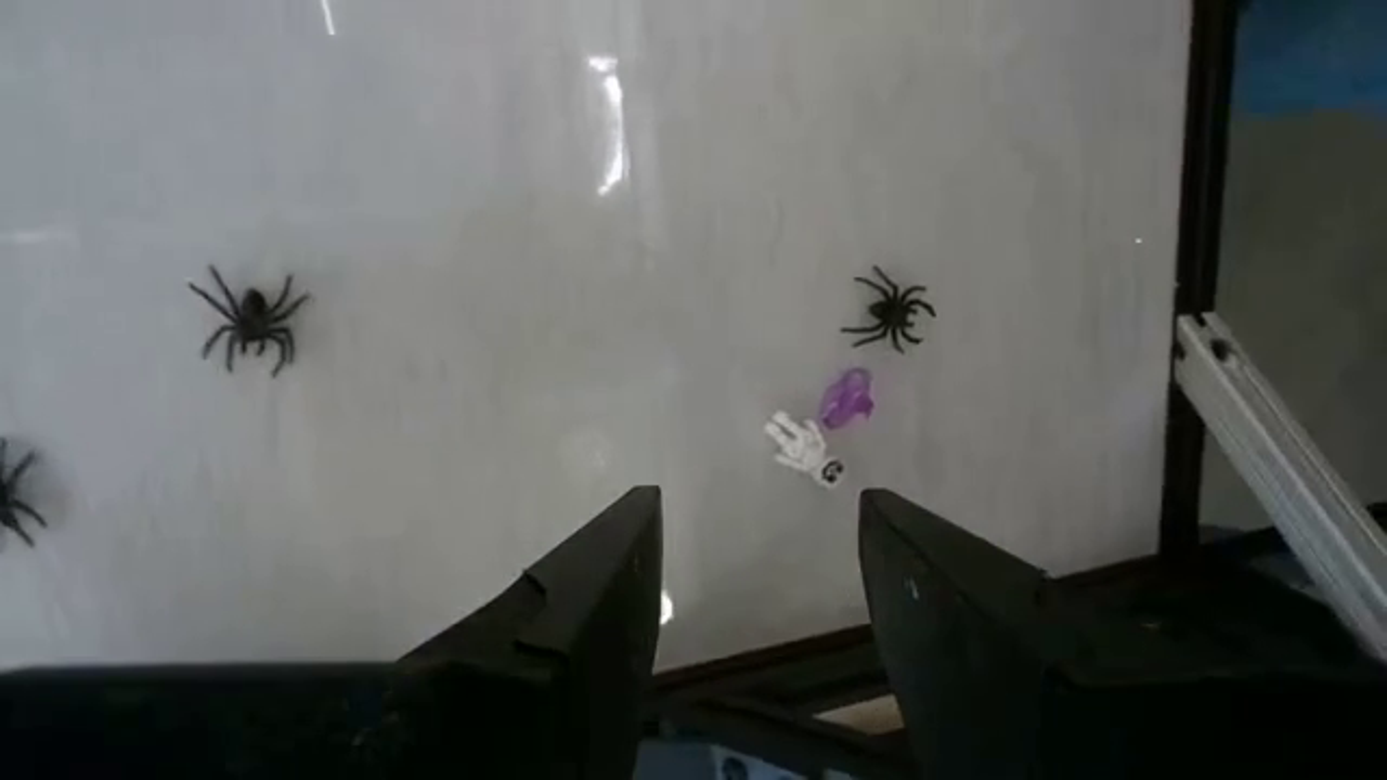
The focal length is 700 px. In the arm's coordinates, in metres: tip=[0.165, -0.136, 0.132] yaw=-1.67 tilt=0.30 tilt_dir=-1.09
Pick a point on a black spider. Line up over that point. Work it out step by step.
Black spider: pixel (11, 505)
Spot straight below the gripper: (632, 380)
Error right in the picture ~ -0.185 m
Error up in the picture ~ -0.028 m
Picture right, in the arm's axes = (cos(yaw), sin(yaw)) = (cos(-1.67), sin(-1.67)) = (-0.099, -0.995)
Picture up, in the arm's axes = (-sin(yaw), cos(yaw)) = (0.995, -0.099)
Move = error right * picture right + error up * picture up = -0.185 * (-0.099, -0.995) + (-0.028) * (0.995, -0.099) = (-0.010, 0.187) m
Target = tip + move = (0.165, -0.136) + (-0.010, 0.187) = (0.155, 0.051) m
Length of the move = sqrt((-0.010)**2 + 0.187**2) = 0.187 m
Lined up before the move (within 0.02 m)? 0.187 >= 0.02, so no
